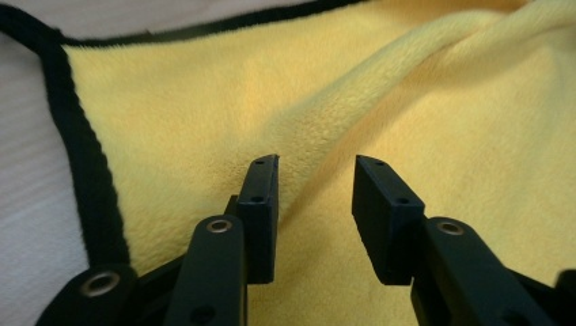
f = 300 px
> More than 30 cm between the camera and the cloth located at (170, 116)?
No
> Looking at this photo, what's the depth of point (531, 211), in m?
About 0.185 m from the camera.
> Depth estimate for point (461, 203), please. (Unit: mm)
Point (461, 203) sits about 175 mm away.
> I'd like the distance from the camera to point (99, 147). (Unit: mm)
It's about 122 mm away.
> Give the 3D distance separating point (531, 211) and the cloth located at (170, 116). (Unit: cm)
Straight line: 22.3 cm.
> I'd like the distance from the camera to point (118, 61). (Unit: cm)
Close to 15.6 cm.
